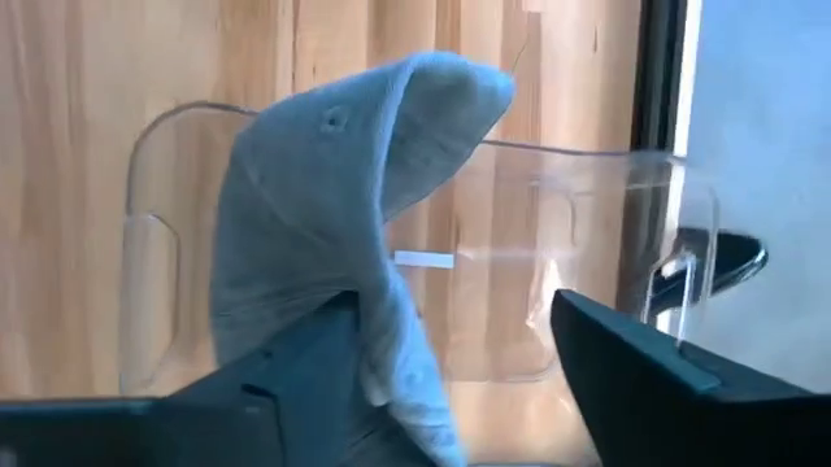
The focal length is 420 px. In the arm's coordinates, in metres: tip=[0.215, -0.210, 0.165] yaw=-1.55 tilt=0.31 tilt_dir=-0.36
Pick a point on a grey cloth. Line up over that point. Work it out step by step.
Grey cloth: pixel (347, 151)
Going straight down, the gripper lands at: (407, 242)
Gap right in the picture ≈ -0.029 m
Gap up in the picture ≈ 0.038 m
Picture right, in the arm's axes = (cos(yaw), sin(yaw)) = (cos(-1.55), sin(-1.55)) = (0.021, -1.000)
Picture up, in the arm's axes = (-sin(yaw), cos(yaw)) = (1.000, 0.021)
Move = gap right · picture right + gap up · picture up = -0.029 · (0.021, -1.000) + 0.038 · (1.000, 0.021) = (0.037, 0.030) m
New position = tip + move = (0.215, -0.210) + (0.037, 0.030) = (0.252, -0.180) m
Distance to move = √(0.037² + 0.030²) = 0.048 m
Lined up before moving (within 0.02 m)? 0.048 ≥ 0.02, so no
